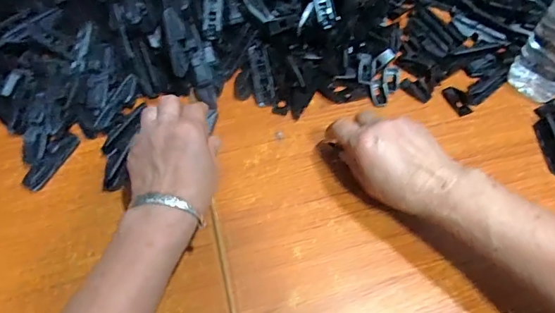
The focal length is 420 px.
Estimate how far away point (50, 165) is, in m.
0.45
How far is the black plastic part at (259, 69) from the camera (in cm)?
50.5
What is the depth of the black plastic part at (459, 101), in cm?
49.9
